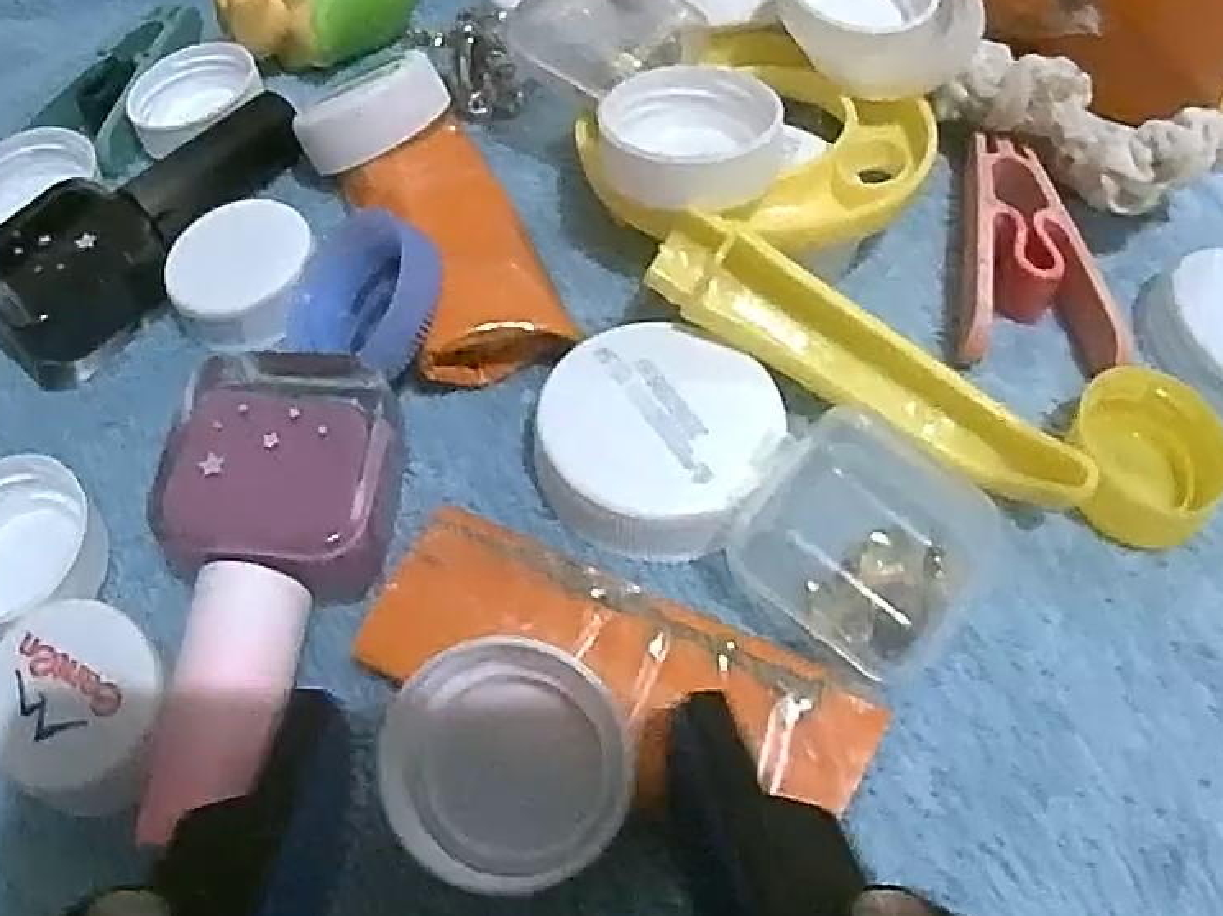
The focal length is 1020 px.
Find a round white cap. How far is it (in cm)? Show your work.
Location: (503, 746)
Edge pixels: (378, 766), (631, 766)
Span in the image = 631 - 378 = 253 px
Physical span ~ 3.0 cm
Depth = focal length * physical span / span in the image = 1020 * 3.0 / 253 = 12.1 cm
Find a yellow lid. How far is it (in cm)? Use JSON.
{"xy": [1168, 457], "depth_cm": 14.5}
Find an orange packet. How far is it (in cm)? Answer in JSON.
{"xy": [475, 575], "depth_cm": 14.0}
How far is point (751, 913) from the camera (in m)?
0.077
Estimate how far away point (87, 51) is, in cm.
25.4
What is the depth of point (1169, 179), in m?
0.155
